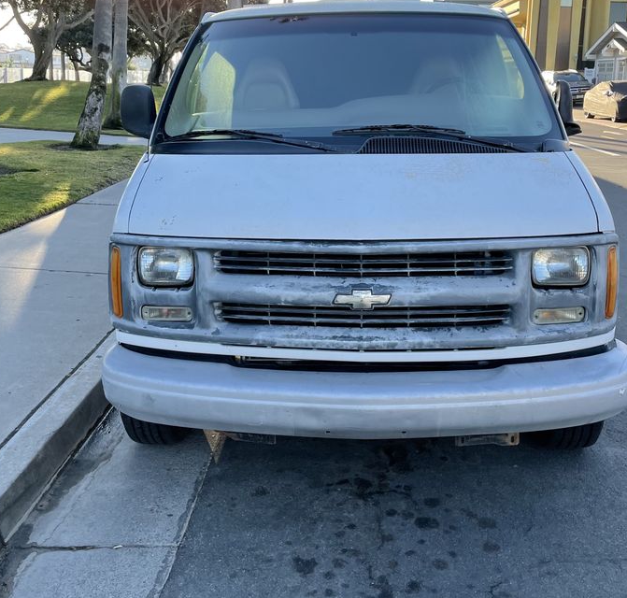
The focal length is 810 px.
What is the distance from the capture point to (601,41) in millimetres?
59800

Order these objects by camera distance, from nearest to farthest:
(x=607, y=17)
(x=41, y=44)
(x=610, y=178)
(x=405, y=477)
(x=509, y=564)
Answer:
(x=509, y=564) < (x=405, y=477) < (x=610, y=178) < (x=41, y=44) < (x=607, y=17)

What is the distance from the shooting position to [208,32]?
4.76m

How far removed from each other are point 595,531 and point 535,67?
2.48 metres

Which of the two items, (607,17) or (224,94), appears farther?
(607,17)

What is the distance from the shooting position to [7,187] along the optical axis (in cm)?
1077

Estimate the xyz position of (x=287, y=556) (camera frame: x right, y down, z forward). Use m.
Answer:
(-0.10, 1.02, 3.19)

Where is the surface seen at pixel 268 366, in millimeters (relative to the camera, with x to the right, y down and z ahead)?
(-183, 277, 3312)

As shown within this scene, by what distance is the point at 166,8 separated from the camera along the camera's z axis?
49.0 meters

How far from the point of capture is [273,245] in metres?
3.15

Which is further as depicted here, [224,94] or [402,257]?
[224,94]

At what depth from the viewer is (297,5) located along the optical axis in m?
4.74

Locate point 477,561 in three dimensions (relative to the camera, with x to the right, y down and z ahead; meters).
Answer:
(0.64, 1.03, 3.16)

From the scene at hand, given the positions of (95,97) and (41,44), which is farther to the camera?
(41,44)

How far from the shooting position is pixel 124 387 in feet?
10.8

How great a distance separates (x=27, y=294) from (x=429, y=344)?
3990mm

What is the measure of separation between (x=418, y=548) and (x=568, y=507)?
0.77 metres

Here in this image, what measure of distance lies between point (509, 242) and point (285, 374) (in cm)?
102

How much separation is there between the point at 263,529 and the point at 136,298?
1.10 metres

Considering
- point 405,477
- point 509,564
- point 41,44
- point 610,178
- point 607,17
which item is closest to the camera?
point 509,564

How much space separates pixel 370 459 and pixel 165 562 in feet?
4.07

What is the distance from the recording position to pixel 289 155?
12.1ft

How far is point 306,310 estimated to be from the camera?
10.6ft
